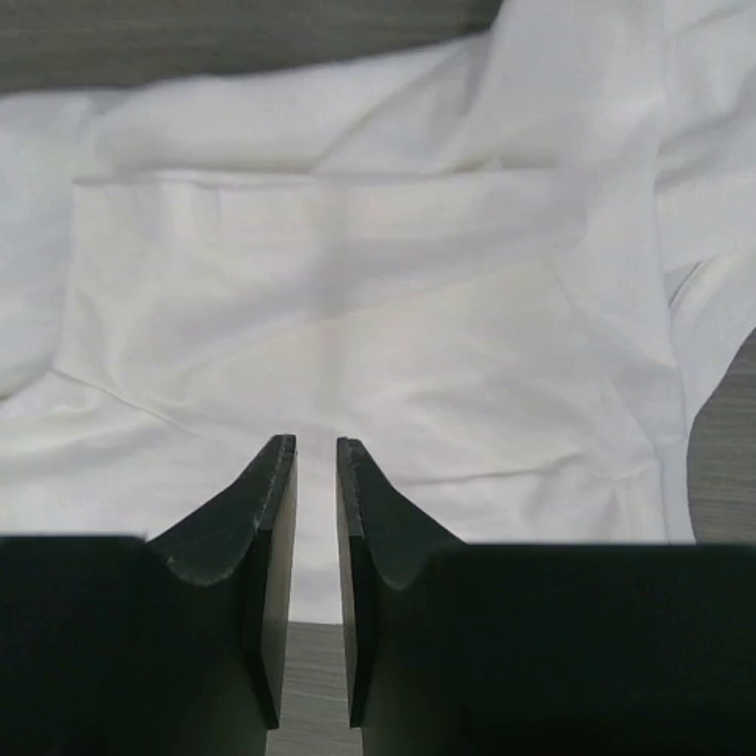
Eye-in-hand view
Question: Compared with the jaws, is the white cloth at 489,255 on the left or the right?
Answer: right

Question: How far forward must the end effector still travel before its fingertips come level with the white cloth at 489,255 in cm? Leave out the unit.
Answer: 9.4

